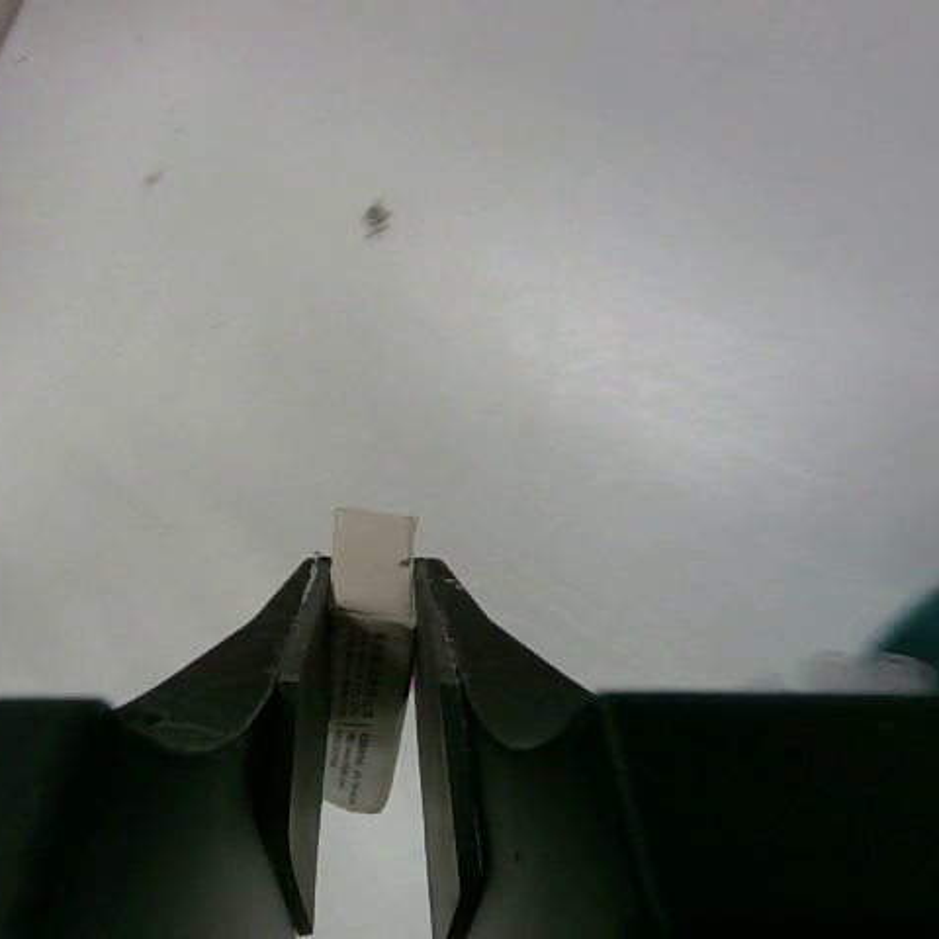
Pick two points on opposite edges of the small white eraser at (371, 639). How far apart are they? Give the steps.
Real size ≈ 5.5 cm
Opposite edges: (365, 810), (376, 513)
Size in the image = √((376 − 365)² + (810 − 513)²) = 297 px
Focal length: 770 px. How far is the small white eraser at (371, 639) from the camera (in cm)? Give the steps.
Depth = focal length × real size / size in the image = 770 × 5.5 / 297 = 14.3 cm
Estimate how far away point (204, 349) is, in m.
0.46
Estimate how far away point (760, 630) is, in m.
0.29
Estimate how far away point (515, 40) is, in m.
0.40
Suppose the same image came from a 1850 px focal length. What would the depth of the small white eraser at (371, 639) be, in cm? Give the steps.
Depth = focal length × real size / size in the image = 1850 × 5.5 / 297 = 34.3 cm
